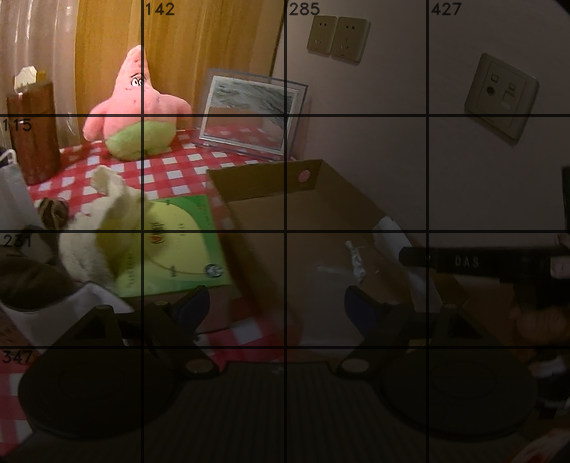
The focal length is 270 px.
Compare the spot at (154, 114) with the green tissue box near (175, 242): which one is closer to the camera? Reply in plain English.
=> Between the spot at (154, 114) and the green tissue box near (175, 242), the one more in the foreground is the green tissue box near (175, 242).
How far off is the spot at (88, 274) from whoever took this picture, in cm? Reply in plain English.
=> The range from the camera to the spot at (88, 274) is 17.7 cm.
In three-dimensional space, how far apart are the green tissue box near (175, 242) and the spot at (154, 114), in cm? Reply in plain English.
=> As the crow flies, the green tissue box near (175, 242) to the spot at (154, 114) is 34.9 cm.
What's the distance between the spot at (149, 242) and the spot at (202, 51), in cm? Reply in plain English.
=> distance from the spot at (149, 242) to the spot at (202, 51) is roughly 53.2 cm
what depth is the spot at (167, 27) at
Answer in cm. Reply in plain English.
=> Looking through the camera, the spot at (167, 27) is about 44.0 cm away.
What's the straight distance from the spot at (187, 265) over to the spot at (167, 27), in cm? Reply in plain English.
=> The distance of the spot at (187, 265) from the spot at (167, 27) is about 56.3 cm.
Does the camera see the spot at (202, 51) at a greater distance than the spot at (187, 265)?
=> yep
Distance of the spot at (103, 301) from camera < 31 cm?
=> yep
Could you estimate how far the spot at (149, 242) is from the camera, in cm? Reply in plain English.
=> The spot at (149, 242) sits 22.0 cm from the camera.
